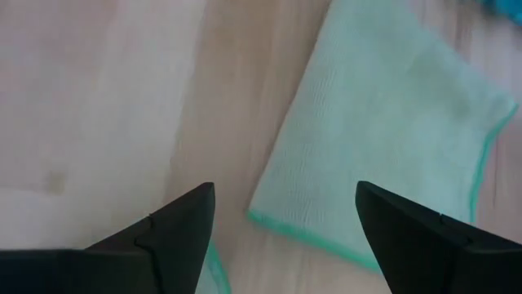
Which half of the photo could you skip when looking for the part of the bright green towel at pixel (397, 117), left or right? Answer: left
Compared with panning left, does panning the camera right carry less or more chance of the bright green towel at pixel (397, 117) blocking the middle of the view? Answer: more
